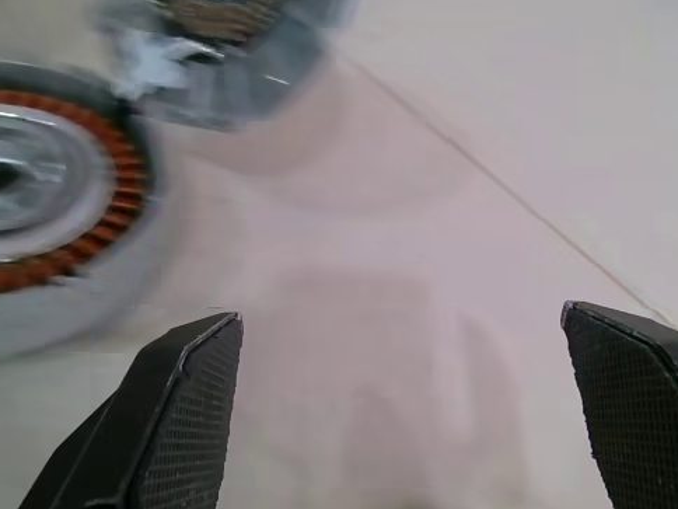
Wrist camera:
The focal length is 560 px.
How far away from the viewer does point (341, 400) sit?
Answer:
The depth is 15.3 centimeters.
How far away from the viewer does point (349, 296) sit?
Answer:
The depth is 17.6 centimeters.
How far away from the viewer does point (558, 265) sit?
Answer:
The depth is 21.2 centimeters.
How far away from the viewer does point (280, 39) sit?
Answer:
The depth is 15.2 centimeters.
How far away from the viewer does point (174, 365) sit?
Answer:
The depth is 7.3 centimeters.
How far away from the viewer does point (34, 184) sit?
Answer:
The depth is 15.2 centimeters.
